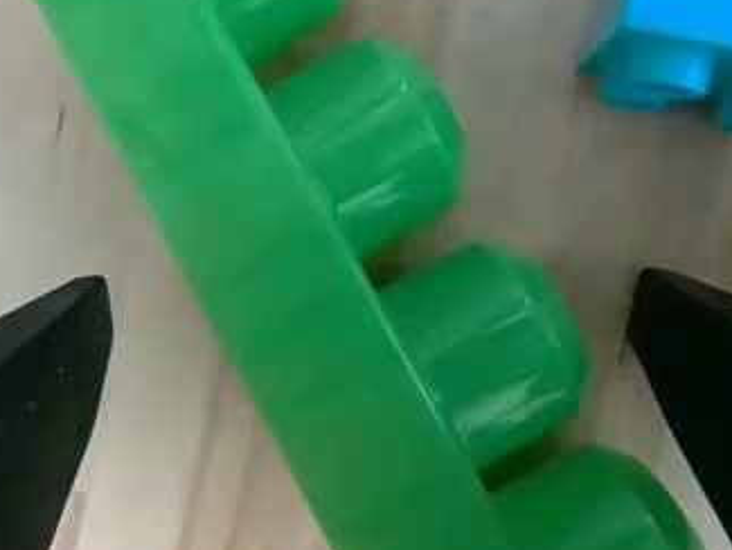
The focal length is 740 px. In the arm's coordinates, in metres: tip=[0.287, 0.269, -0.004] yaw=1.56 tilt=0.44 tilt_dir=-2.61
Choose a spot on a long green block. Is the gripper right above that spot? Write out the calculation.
Long green block: at (327, 264)
Spot straight below the gripper: (395, 315)
Gap right in the picture ≈ -0.003 m
Gap up in the picture ≈ 0.010 m
Picture right, in the arm's axes = (cos(yaw), sin(yaw)) = (cos(1.56), sin(1.56)) = (0.011, 1.000)
Picture up, in the arm's axes = (-sin(yaw), cos(yaw)) = (-1.000, 0.011)
Move = gap right · picture right + gap up · picture up = -0.003 · (0.011, 1.000) + 0.010 · (-1.000, 0.011) = (-0.010, -0.003) m
Target = tip + move = (0.287, 0.269) + (-0.010, -0.003) = (0.277, 0.266) m
Distance to move = √((-0.010)² + (-0.003)²) = 0.010 m
Lined up (within 0.02 m)? 0.010 < 0.02, so yes
